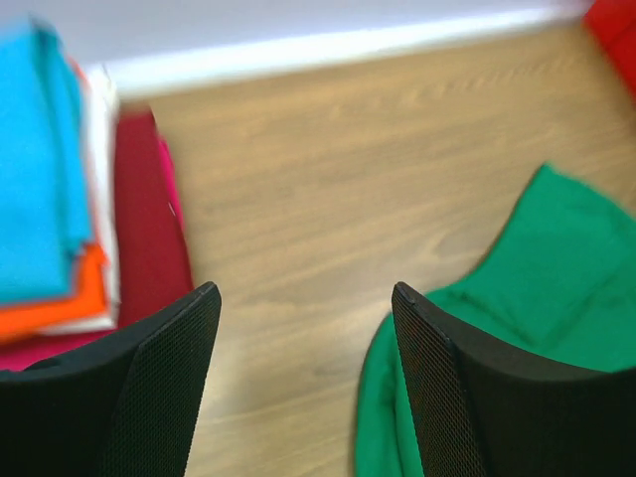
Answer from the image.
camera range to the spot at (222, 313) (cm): 32.9
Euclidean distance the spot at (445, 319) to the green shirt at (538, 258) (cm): 32.3
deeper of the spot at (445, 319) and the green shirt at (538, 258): green shirt at (538, 258)
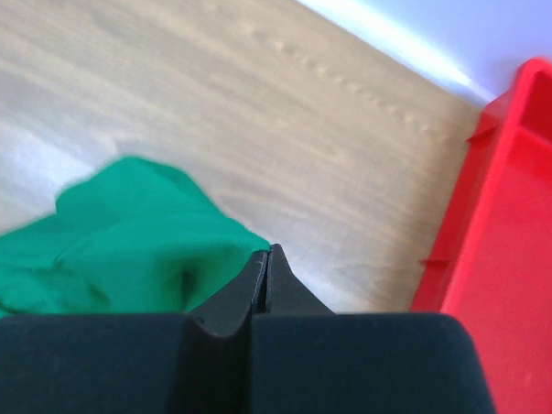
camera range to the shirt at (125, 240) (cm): 29.6
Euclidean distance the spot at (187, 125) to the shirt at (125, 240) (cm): 12.3
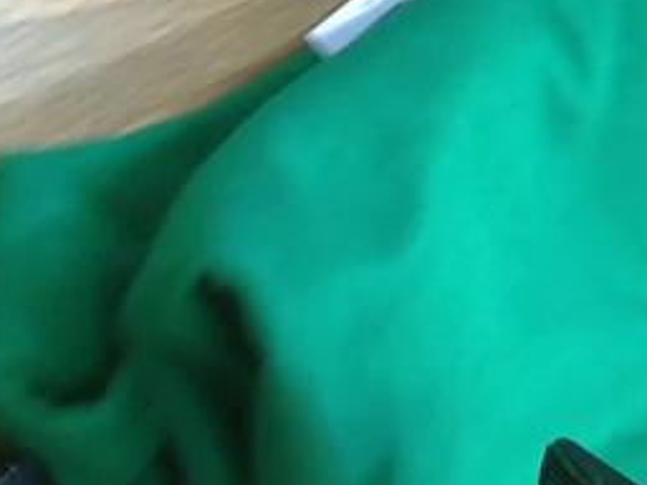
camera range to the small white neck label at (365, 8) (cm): 19.1
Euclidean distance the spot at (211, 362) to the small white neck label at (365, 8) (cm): 8.0
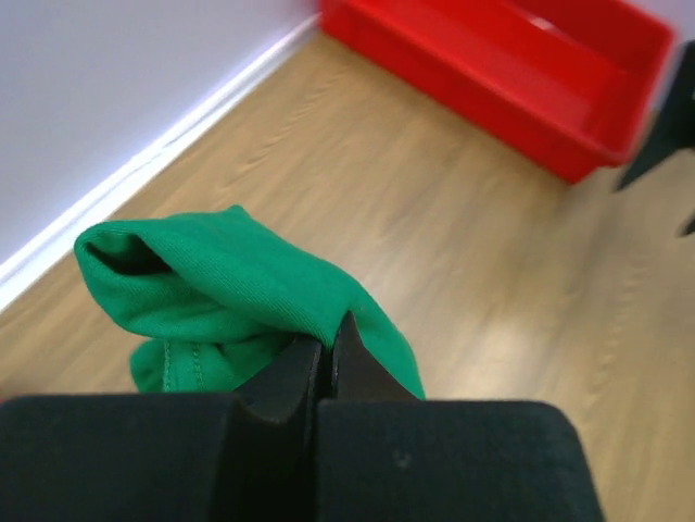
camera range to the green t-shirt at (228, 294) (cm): 11.6
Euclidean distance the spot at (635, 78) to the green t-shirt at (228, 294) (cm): 69.6
